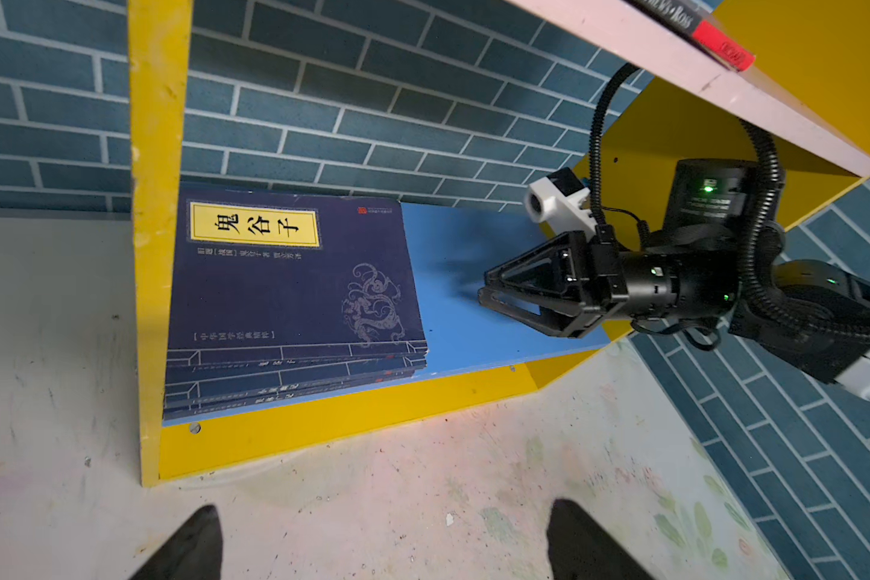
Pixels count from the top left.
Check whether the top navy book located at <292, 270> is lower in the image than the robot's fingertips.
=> No.
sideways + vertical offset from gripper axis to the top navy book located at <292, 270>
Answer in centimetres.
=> Move the gripper 6.7 centimetres to the left and 4.1 centimetres down.
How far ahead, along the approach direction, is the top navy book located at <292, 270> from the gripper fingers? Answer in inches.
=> Approx. 8.0 inches.
